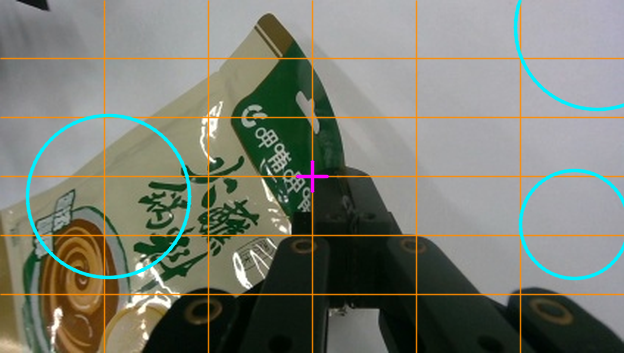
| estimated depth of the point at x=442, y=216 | 0.132 m. |
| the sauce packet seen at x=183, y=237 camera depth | 0.134 m. |
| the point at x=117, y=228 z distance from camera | 0.137 m. |
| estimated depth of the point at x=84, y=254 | 0.134 m. |
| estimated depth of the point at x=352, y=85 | 0.161 m. |
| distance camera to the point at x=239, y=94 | 0.154 m. |
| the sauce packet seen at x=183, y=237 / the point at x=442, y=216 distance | 0.108 m. |
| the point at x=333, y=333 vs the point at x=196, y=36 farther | The point at x=196, y=36. |
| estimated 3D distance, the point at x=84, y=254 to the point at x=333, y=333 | 0.108 m. |
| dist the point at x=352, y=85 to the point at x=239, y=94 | 0.056 m. |
